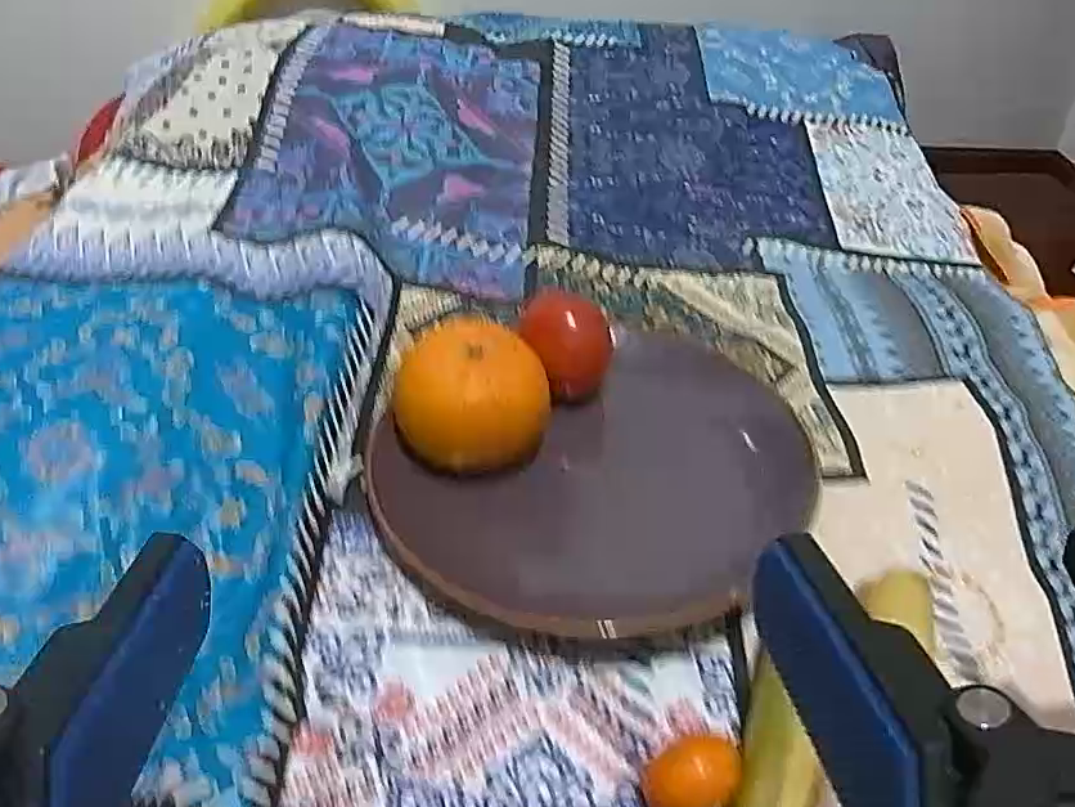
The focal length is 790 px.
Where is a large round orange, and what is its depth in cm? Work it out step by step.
Position in the image: (471, 403)
Edges: (396, 374), (547, 419)
Size in the image = sqrt((547 - 396)**2 + (419 - 374)**2) = 158 px
True size ~ 6.6 cm
Depth = focal length * true size / size in the image = 790 * 6.6 / 158 = 33.0 cm
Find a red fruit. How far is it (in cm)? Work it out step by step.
Position in the image: (571, 333)
Edges: (544, 289), (597, 389)
Size in the image = sqrt((597 - 544)**2 + (389 - 289)**2) = 113 px
True size ~ 5.4 cm
Depth = focal length * true size / size in the image = 790 * 5.4 / 113 = 37.8 cm
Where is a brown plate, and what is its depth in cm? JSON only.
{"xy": [643, 514], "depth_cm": 32.4}
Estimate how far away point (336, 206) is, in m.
0.437
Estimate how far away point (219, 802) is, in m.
0.212
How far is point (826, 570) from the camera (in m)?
0.099
